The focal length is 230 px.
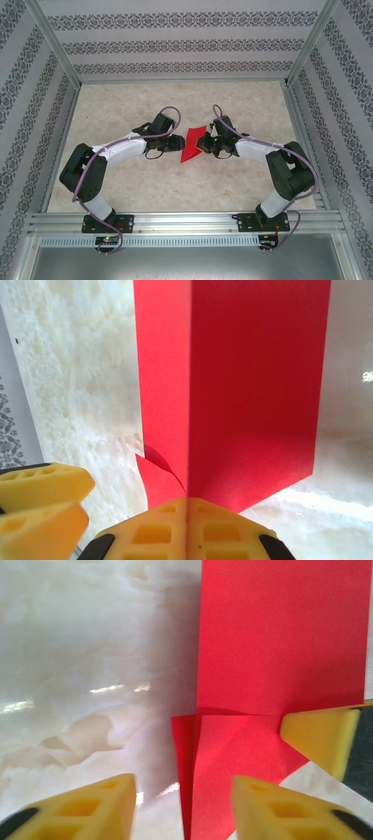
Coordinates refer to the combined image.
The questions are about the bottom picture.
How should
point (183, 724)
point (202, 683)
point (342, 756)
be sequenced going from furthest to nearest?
point (183, 724), point (202, 683), point (342, 756)

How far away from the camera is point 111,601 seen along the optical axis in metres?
0.139

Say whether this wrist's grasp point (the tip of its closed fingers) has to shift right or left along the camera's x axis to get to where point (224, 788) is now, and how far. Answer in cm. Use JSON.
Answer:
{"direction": "right", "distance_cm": 2.4}

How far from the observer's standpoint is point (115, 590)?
13.9cm

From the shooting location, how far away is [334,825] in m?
0.057

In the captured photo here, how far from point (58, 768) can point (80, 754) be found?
0.54 inches

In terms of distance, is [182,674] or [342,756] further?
[182,674]

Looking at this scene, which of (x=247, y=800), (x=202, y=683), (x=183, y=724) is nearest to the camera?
(x=247, y=800)

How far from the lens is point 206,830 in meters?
0.141

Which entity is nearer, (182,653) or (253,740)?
(253,740)

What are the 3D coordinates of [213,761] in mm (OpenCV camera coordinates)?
(18, 36, 138)

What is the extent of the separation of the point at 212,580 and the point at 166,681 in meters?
0.069

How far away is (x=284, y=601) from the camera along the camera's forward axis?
0.441ft

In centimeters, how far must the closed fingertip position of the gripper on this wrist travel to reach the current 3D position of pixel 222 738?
5.0

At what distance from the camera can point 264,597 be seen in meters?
0.132

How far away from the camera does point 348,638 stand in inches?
5.48

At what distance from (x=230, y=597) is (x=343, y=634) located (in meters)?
0.075

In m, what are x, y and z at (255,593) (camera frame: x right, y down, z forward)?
(0.042, -0.063, 0.132)

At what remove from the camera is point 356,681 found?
13.9 cm

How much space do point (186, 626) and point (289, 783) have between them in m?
0.186

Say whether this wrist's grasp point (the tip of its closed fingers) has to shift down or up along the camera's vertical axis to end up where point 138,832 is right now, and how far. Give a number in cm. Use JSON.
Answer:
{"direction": "down", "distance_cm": 5.6}

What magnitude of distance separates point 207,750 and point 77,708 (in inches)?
3.20

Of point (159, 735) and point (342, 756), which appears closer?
point (342, 756)

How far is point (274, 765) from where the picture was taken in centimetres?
14.1

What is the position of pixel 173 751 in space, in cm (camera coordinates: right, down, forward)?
(-0.7, 3.6, 16.7)

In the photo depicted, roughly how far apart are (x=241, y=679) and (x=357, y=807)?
298 mm

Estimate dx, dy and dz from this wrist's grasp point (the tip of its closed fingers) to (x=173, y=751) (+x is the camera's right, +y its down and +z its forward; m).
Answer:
(-0.007, 0.002, 0.073)
